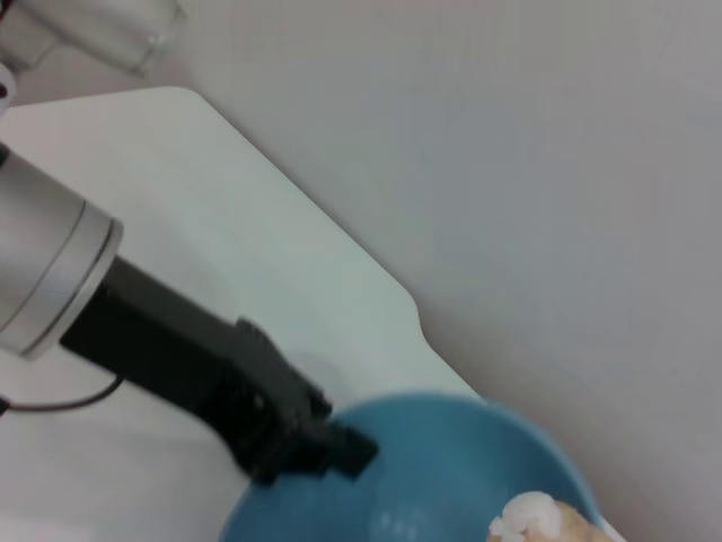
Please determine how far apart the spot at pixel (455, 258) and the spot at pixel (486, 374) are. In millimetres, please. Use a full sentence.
Measured in 3D, the distance from the spot at pixel (455, 258) to the spot at pixel (486, 374) is 89 millimetres.
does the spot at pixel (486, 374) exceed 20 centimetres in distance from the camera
Yes.
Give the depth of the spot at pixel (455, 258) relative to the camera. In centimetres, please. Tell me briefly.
The spot at pixel (455, 258) sits 48.1 centimetres from the camera.
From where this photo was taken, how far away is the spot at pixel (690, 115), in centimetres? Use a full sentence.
The spot at pixel (690, 115) has a depth from the camera of 31.9 centimetres.
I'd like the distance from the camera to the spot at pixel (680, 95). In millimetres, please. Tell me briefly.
The spot at pixel (680, 95) sits 320 millimetres from the camera.
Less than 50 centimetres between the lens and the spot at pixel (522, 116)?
Yes.
